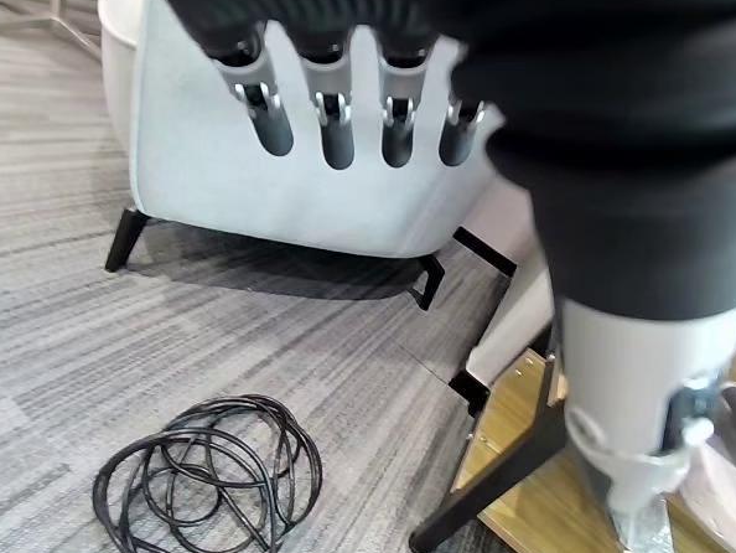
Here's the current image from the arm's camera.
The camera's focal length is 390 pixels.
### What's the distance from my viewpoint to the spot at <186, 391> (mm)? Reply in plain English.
Along the camera's viewing axis, the spot at <186, 391> is 518 mm out.

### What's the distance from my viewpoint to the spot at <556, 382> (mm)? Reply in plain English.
Along the camera's viewing axis, the spot at <556, 382> is 385 mm out.

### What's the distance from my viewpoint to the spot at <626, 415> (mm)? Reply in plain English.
Along the camera's viewing axis, the spot at <626, 415> is 71 mm out.

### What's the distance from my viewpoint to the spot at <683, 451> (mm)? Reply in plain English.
Along the camera's viewing axis, the spot at <683, 451> is 72 mm out.

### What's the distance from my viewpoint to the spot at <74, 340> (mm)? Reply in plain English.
Along the camera's viewing axis, the spot at <74, 340> is 517 mm out.

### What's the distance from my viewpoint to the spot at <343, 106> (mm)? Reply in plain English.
Along the camera's viewing axis, the spot at <343, 106> is 156 mm out.

